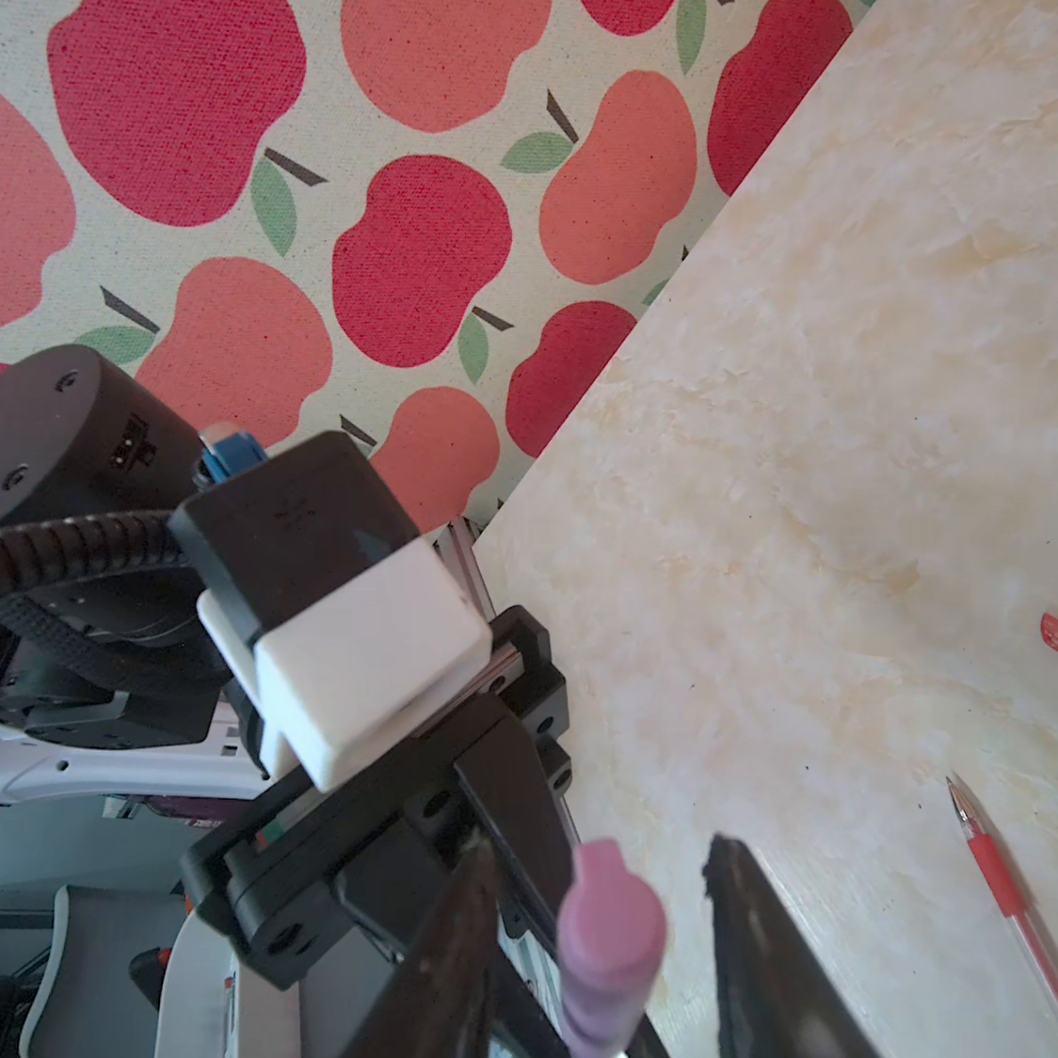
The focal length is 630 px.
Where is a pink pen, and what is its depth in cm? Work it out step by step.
Pixel: (614, 920)
Opposite edges: (556, 954), (662, 958)
Span in pixels = √((662 - 556)² + (958 - 954)²) = 106 px
True span ≈ 1.2 cm
Distance from the camera = focal length × true span / span in pixels = 630 × 1.2 / 106 = 7.1 cm
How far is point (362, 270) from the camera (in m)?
0.563
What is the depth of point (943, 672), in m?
0.326
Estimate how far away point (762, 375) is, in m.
0.490
